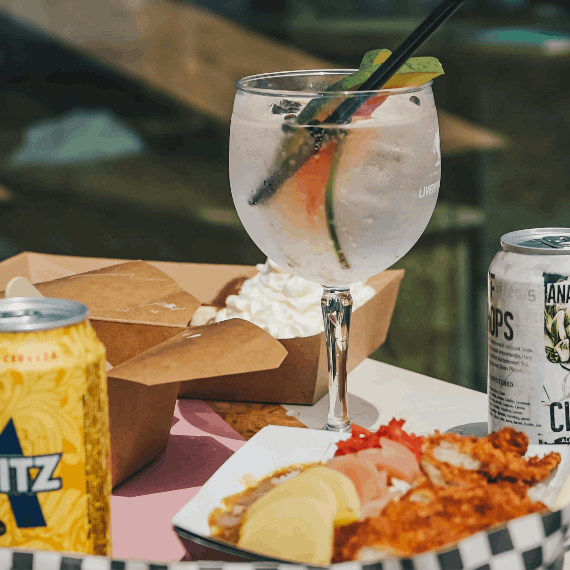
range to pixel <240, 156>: 77.4 centimeters
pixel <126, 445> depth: 75.8 centimeters
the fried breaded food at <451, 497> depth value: 65.9 centimeters
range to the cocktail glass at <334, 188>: 74.6 centimeters
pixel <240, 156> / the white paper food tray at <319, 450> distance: 16.7 centimeters
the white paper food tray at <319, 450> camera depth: 75.4 centimeters
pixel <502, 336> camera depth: 75.2 centimeters
